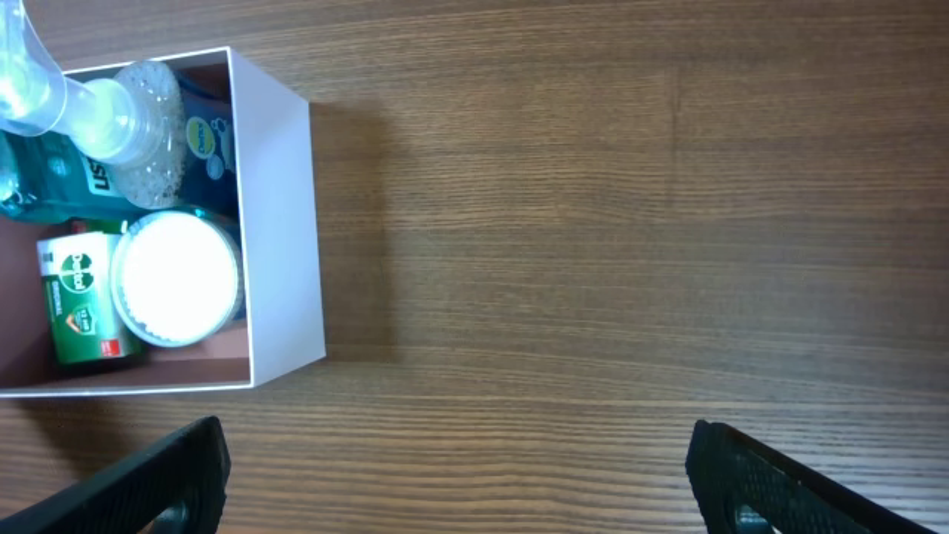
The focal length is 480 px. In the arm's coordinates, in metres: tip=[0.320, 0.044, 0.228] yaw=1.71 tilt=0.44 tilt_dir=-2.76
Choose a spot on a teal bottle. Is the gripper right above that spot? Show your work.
Teal bottle: at (57, 187)
Spot straight below the gripper: (511, 316)
Offset right in the image ≈ -0.239 m
Offset up in the image ≈ 0.076 m
Image right, in the arm's axes = (cos(yaw), sin(yaw)) = (cos(1.71), sin(1.71)) = (-0.139, 0.990)
Image up, in the arm's axes = (-sin(yaw), cos(yaw)) = (-0.990, -0.139)
Move = offset right × image right + offset up × image up = -0.239 × (-0.139, 0.990) + 0.076 × (-0.990, -0.139) = (-0.042, -0.247) m
Target = tip + move = (0.320, 0.044) + (-0.042, -0.247) = (0.278, -0.203) m
Distance to move = √((-0.042)² + (-0.247)²) = 0.251 m
Lined up (within 0.02 m)? 0.251 ≥ 0.02, so no
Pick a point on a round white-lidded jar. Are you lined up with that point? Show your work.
Round white-lidded jar: at (175, 260)
Spot straight below the gripper: (511, 316)
Offset right in the image ≈ -0.196 m
Offset up in the image ≈ 0.038 m
Image right, in the arm's axes = (cos(yaw), sin(yaw)) = (cos(1.71), sin(1.71)) = (-0.139, 0.990)
Image up, in the arm's axes = (-sin(yaw), cos(yaw)) = (-0.990, -0.139)
Move = offset right × image right + offset up × image up = -0.196 × (-0.139, 0.990) + 0.038 × (-0.990, -0.139) = (-0.010, -0.199) m
Target = tip + move = (0.320, 0.044) + (-0.010, -0.199) = (0.310, -0.155) m
Distance to move = √((-0.010)² + (-0.199)²) = 0.199 m
Lined up (within 0.02 m)? 0.199 ≥ 0.02, so no
